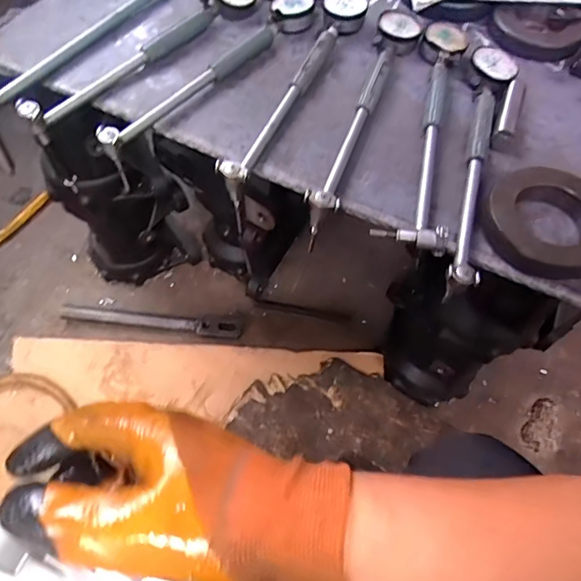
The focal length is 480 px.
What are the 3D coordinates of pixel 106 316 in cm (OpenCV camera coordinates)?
(-34.7, 4.8, 90.9)

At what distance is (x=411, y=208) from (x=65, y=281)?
2.489ft

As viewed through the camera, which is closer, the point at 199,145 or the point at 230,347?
the point at 199,145

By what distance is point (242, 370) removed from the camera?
2.912 feet

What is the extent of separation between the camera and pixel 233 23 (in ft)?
2.01

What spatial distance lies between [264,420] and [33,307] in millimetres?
507

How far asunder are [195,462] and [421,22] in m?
0.57

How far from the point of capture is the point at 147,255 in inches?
35.65

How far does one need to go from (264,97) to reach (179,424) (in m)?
0.42

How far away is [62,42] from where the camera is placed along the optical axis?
1.928ft

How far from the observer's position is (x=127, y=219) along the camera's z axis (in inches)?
33.19

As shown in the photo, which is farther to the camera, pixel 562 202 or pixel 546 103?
pixel 546 103

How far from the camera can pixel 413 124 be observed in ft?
1.77

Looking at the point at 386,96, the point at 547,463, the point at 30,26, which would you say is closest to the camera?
the point at 386,96

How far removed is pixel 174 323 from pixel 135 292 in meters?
0.12

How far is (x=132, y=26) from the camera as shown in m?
0.61

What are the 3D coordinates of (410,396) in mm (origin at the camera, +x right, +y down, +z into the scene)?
(214, 189, 861)

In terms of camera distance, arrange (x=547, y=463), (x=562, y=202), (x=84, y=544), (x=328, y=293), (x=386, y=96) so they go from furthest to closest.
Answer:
(x=328, y=293), (x=547, y=463), (x=386, y=96), (x=562, y=202), (x=84, y=544)

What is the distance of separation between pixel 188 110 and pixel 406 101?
0.24 meters

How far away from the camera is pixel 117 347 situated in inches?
35.13

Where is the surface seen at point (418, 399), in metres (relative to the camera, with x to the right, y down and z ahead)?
(0.229, 0.194, 0.862)

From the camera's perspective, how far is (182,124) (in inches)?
20.92
